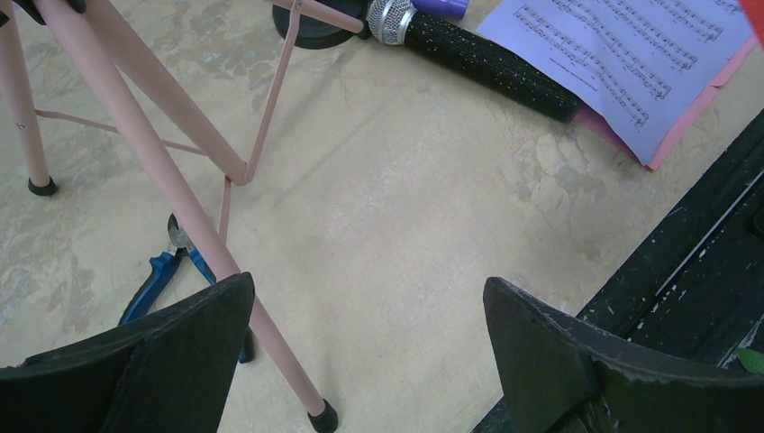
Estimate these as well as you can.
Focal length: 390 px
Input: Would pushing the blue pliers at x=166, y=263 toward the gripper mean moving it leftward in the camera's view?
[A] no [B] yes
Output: [A] no
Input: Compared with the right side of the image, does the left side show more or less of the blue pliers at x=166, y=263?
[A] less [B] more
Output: [B] more
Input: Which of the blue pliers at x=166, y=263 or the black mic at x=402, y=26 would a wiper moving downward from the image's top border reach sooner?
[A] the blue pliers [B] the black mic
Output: [B] the black mic
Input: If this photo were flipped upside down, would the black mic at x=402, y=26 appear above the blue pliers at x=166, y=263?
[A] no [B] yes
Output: [A] no
